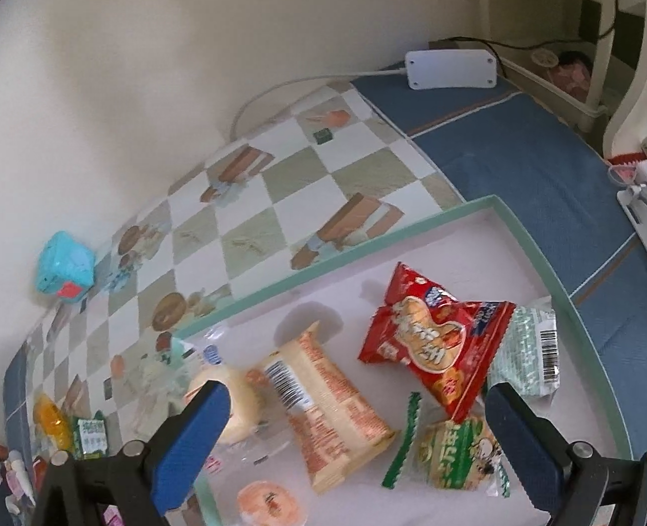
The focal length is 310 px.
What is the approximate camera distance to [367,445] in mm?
157

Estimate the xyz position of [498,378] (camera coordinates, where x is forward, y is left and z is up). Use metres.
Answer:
(0.148, -0.101, -0.066)

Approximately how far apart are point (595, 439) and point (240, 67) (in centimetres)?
51.5

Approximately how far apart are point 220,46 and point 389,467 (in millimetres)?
456

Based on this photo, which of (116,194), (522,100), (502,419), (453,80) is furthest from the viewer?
(116,194)

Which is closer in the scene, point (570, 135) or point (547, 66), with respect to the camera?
point (570, 135)

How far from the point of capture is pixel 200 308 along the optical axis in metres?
0.280

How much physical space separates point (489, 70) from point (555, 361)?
35.1 centimetres

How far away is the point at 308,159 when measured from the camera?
1.076 feet

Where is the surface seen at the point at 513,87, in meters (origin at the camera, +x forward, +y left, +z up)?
(0.301, -0.240, 0.242)

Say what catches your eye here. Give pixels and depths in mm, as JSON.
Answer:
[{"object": "red bag", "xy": [430, 336], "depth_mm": 156}, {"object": "orange packet", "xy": [330, 411], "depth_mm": 163}, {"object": "round jelly", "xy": [270, 506], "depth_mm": 151}, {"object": "tray", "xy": [350, 254], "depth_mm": 224}, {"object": "green-white packet", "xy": [455, 451], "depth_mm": 140}, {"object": "bun", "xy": [242, 404], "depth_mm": 187}]

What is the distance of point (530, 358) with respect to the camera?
0.145 metres

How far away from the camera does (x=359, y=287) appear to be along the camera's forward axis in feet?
0.769

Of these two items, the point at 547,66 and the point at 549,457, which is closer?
the point at 549,457

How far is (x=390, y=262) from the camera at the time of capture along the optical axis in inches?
9.26

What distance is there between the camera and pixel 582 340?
142mm

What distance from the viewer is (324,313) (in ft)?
0.767

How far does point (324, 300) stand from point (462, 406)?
0.130 metres
